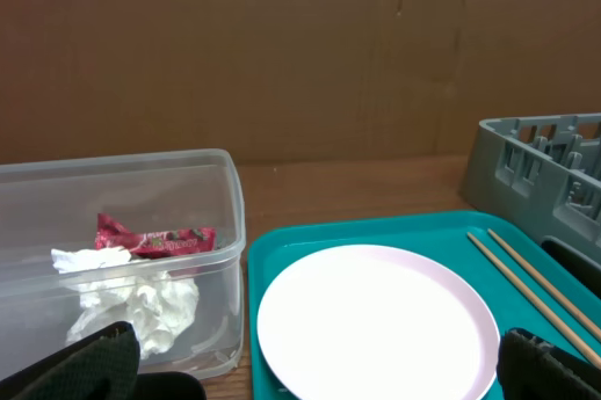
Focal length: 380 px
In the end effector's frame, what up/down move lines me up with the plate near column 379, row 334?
Down by 15.1 cm
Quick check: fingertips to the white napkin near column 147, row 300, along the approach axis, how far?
11.2 cm
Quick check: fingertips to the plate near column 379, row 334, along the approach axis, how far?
15.7 cm
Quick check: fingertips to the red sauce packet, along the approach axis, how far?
22.2 cm
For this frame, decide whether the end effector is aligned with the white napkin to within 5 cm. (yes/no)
No
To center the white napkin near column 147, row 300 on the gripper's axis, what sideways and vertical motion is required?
Left by 10.6 cm, then down by 8.0 cm
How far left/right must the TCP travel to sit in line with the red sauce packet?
Left by 15.2 cm
